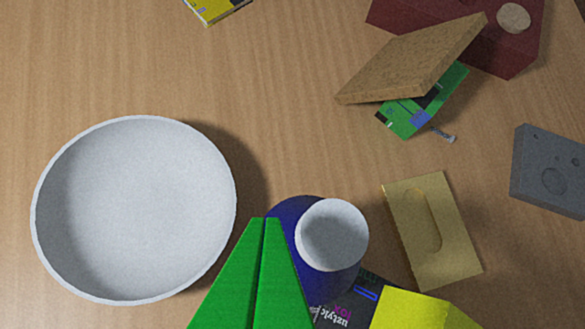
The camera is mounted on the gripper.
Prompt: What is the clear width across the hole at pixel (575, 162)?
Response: 0.4 inches

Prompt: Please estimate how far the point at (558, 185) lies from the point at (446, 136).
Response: 4.9 inches

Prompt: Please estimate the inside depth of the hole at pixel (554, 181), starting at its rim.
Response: 0.2 inches

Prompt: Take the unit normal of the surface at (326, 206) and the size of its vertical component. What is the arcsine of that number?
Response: 90°

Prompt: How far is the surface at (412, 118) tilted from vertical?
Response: 0°

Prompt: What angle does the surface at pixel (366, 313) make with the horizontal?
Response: 0°

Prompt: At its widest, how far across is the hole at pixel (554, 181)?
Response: 1.1 inches

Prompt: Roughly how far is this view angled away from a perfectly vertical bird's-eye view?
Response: 21°

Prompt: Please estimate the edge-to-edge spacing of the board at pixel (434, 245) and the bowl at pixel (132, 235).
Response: 5.5 inches

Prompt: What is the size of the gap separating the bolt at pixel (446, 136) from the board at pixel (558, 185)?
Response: 2.7 inches

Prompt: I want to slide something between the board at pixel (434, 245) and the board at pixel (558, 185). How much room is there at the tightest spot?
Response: 2.6 inches

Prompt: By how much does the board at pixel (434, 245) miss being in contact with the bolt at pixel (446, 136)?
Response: 1.4 inches

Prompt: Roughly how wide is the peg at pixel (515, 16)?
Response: 1.3 inches

